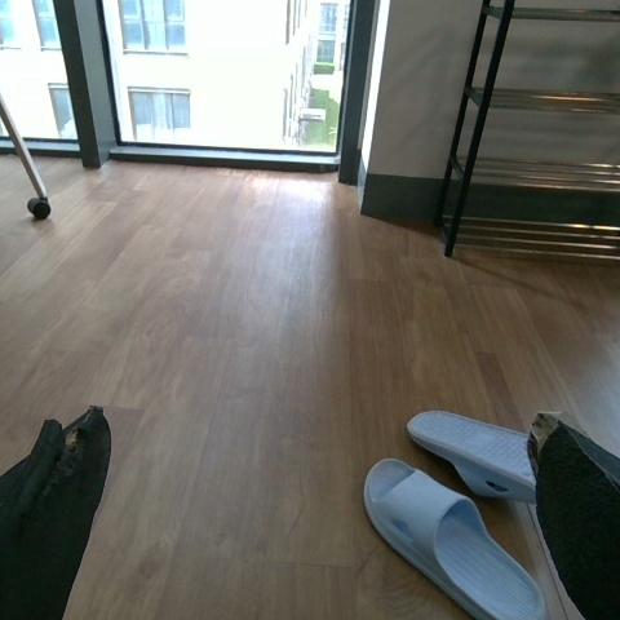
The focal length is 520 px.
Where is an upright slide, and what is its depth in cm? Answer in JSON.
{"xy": [450, 537], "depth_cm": 58.2}
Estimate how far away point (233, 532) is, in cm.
62.7
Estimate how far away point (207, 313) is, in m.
1.020
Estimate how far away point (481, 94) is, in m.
1.132
